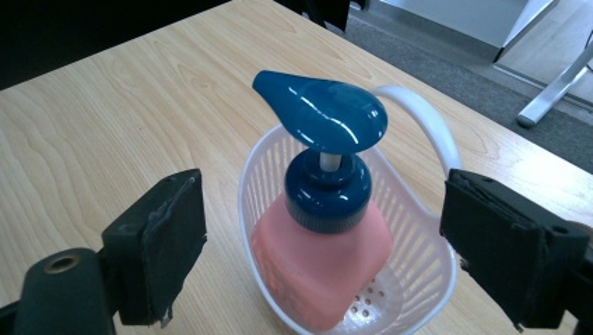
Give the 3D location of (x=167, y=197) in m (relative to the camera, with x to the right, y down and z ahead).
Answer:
(-0.032, 0.008, 0.075)

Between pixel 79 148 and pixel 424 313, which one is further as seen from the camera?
pixel 79 148

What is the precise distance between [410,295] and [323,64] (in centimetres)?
29.7

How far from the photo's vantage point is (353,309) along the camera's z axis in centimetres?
21.8

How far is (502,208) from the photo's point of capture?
71 mm

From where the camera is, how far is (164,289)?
69 mm

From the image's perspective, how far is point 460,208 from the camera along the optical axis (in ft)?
0.274

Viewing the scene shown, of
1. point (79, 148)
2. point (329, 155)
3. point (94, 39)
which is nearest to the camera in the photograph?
point (329, 155)

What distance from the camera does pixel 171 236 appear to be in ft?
0.236

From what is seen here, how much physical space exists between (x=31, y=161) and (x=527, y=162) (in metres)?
0.497

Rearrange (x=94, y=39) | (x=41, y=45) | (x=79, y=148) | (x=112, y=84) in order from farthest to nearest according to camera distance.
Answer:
(x=94, y=39) → (x=41, y=45) → (x=112, y=84) → (x=79, y=148)

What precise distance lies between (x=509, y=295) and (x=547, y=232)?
0.019 metres

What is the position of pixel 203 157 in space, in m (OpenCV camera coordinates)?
(-0.093, -0.010, 0.306)

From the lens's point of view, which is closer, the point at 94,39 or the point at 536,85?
the point at 94,39

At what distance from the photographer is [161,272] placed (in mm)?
68

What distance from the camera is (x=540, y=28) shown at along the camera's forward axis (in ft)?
5.039

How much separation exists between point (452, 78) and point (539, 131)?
396 mm

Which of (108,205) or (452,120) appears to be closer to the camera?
(108,205)

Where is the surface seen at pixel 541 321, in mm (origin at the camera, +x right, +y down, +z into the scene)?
(53, 34, 65)

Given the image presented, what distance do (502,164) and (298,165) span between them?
0.260 m

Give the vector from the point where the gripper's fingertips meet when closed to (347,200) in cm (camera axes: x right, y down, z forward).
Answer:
(1.2, 0.7, 1.0)

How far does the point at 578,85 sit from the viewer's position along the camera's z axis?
1.280 m

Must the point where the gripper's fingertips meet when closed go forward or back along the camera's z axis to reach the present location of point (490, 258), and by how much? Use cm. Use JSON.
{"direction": "back", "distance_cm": 3.8}

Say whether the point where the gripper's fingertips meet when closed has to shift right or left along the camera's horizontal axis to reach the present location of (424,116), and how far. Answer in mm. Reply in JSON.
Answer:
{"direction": "right", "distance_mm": 48}

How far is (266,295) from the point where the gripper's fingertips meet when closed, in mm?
60

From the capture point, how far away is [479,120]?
329 millimetres

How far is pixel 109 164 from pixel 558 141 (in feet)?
4.629
